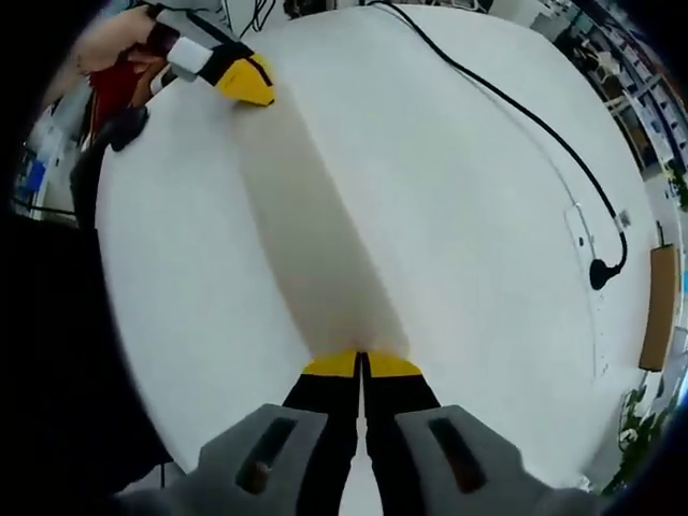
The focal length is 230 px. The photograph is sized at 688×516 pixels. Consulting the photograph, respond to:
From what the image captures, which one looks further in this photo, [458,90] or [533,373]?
[458,90]

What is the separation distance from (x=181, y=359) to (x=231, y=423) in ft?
0.244

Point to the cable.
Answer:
(520, 110)

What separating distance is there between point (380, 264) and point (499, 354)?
130 mm

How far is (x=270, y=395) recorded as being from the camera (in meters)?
0.145

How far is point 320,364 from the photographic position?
0.093 metres

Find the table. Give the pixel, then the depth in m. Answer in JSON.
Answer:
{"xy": [473, 247], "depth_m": 0.161}

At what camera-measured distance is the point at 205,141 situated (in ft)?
0.568

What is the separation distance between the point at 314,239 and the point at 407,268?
0.229 ft

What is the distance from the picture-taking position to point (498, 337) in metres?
0.152

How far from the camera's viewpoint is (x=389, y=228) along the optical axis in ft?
0.534

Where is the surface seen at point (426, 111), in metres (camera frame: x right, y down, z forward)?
(0.067, -0.135, 0.179)

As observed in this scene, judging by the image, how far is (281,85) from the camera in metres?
0.183

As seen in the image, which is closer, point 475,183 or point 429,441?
point 429,441

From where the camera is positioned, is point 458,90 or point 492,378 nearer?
point 492,378

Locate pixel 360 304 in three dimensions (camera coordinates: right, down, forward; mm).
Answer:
(3, 36, 155)

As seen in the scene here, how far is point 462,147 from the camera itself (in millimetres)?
174

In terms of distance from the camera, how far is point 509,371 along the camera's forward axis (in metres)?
0.147

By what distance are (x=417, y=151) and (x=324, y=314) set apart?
0.488 ft
